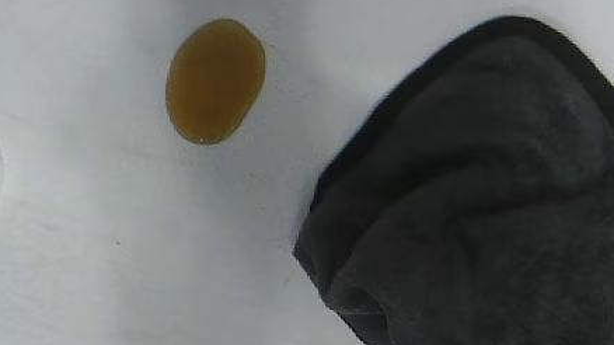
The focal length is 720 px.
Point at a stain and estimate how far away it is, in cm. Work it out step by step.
Pixel: (216, 75)
Edges: (183, 135), (245, 26)
Size in the image = sqrt((245 - 183)**2 + (135 - 26)**2) = 125 px
True size ~ 5.3 cm
Depth = focal length * true size / size in the image = 720 * 5.3 / 125 = 30.5 cm
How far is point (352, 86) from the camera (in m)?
0.292
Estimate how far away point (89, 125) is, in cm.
33.1
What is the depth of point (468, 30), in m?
0.276
